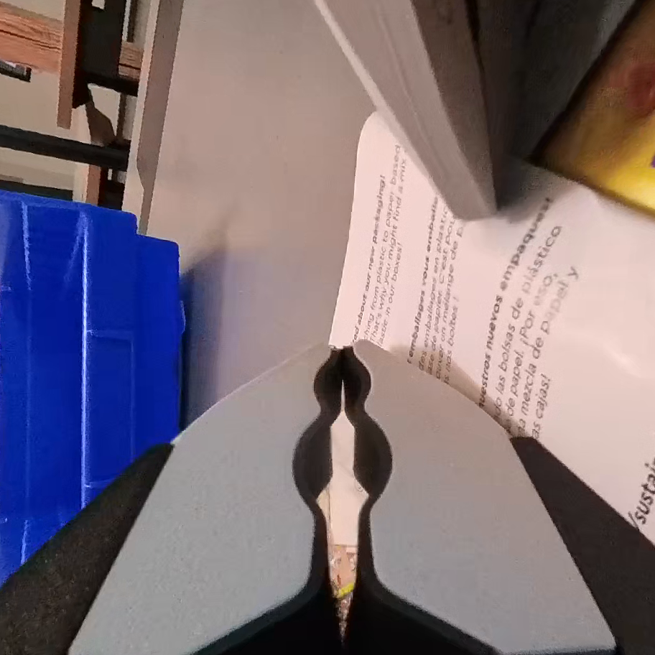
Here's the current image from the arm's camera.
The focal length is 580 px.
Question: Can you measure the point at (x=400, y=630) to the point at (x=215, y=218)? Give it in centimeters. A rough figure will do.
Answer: Somewhere around 27 cm.

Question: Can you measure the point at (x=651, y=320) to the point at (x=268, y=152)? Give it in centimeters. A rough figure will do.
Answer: Somewhere around 19 cm.

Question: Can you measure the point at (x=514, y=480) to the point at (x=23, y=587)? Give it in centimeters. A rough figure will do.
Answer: Somewhere around 7 cm.

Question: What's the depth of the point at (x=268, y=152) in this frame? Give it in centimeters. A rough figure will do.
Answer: Depth: 25 cm.

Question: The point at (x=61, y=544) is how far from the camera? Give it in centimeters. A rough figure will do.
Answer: It's roughly 8 cm from the lens.

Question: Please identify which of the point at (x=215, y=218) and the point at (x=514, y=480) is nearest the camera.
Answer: Pretty sure it's the point at (x=514, y=480).

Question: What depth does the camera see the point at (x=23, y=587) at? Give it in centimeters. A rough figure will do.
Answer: Close to 7 cm.

